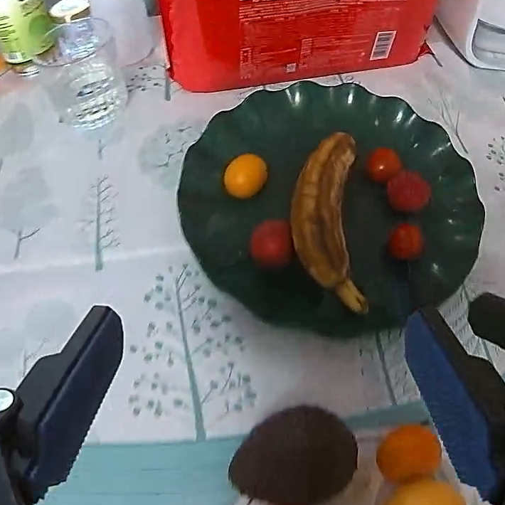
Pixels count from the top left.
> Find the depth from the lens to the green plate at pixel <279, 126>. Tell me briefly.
Roughly 388 mm from the viewpoint.
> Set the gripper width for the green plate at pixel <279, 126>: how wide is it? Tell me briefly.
Around 238 mm, I'd say.
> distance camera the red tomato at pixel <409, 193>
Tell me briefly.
About 325 mm from the camera.
